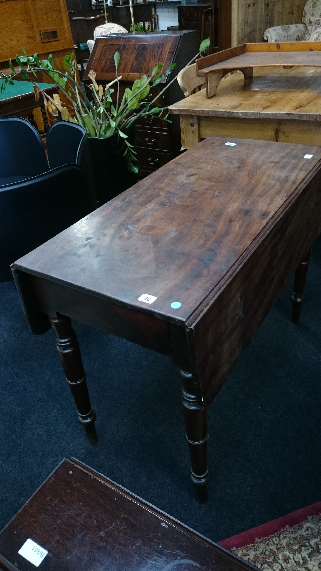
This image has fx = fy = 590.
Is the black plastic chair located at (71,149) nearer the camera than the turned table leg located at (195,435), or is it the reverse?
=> The turned table leg.
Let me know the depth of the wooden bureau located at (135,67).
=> About 389 cm.
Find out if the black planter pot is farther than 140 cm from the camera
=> Yes.
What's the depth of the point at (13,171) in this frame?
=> About 324 cm.
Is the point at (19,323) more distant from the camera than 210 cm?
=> Yes.
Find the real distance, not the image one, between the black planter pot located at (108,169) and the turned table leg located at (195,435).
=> About 163 cm.
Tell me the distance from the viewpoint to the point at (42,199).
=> About 238 cm.
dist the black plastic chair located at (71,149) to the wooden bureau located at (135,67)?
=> About 136 cm.
